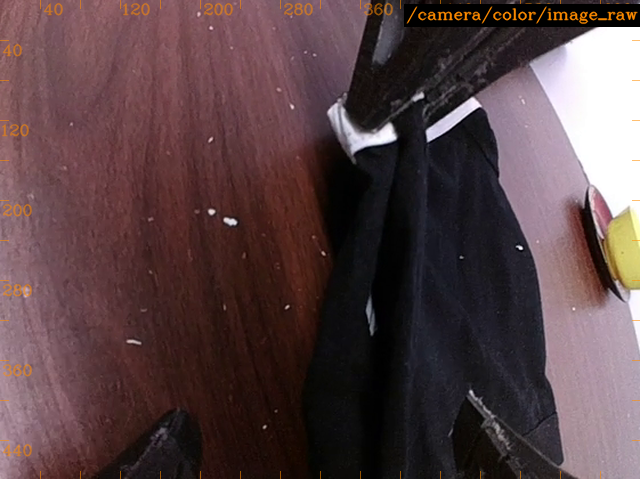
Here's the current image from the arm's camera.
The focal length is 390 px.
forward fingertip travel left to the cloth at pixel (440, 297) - 0.08m.
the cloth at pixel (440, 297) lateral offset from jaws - 0.05m right.
